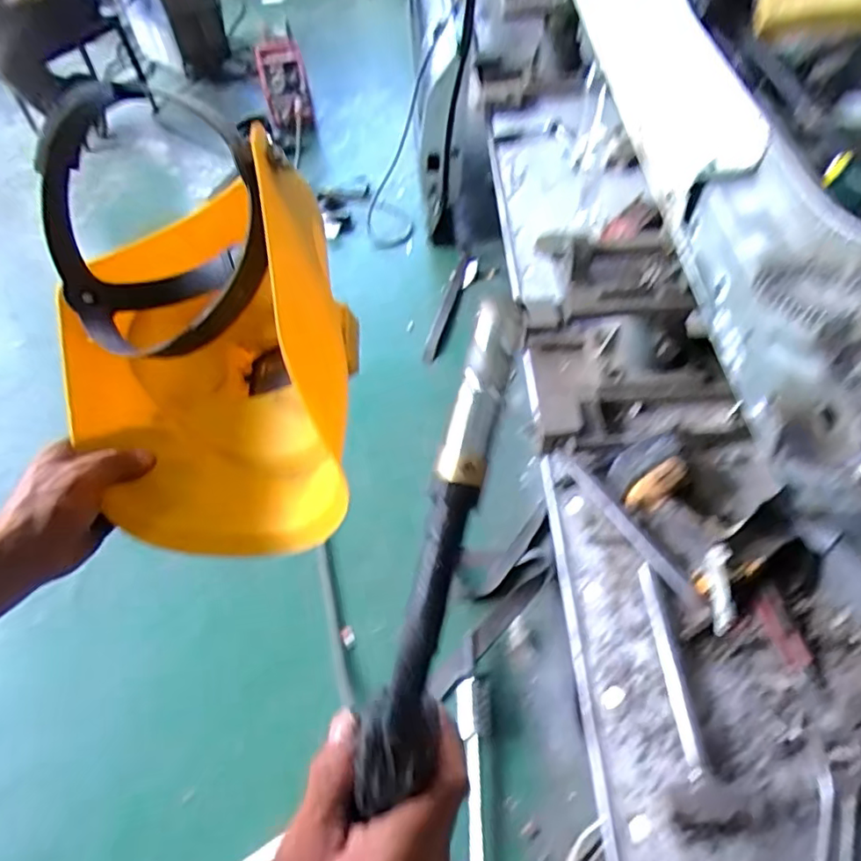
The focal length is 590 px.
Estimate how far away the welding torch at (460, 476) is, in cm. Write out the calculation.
Edge pixels: (489, 298), (384, 812)
True size parallel to the image plane ≈ 24.3 cm
Size in pixels = √((489 - 384)² + (812 - 298)²) = 525 px
Depth = focal length × true size / size in pixels = 590 × 24.3 / 525 = 27.3 cm
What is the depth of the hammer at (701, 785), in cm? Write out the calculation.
Edge pixels: (637, 573), (752, 825)
True size parallel to the image plane ≈ 36.7 cm
Size in pixels = √((752 - 637)² + (825 - 573)²) = 277 px
Depth = focal length × true size / size in pixels = 590 × 36.7 / 277 = 78.2 cm
